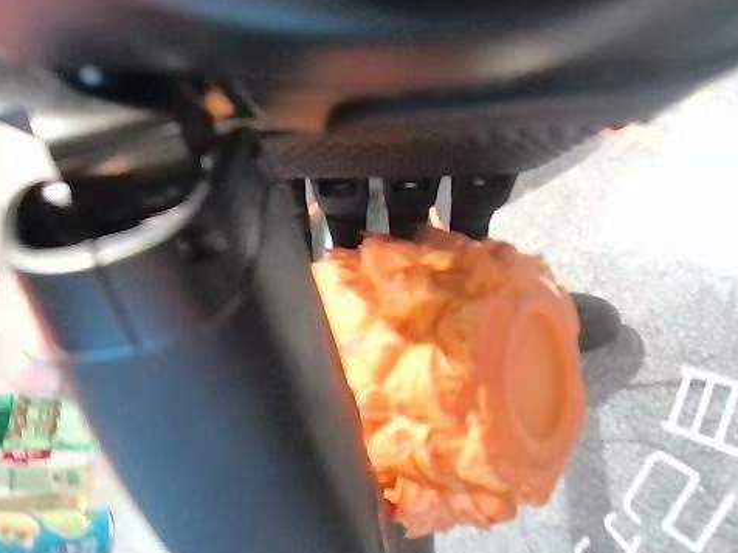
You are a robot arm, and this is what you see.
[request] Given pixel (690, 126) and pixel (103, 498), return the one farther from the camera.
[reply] Pixel (103, 498).
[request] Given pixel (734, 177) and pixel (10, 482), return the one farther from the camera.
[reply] Pixel (10, 482).
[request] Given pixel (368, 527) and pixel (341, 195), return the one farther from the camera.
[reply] Pixel (341, 195).
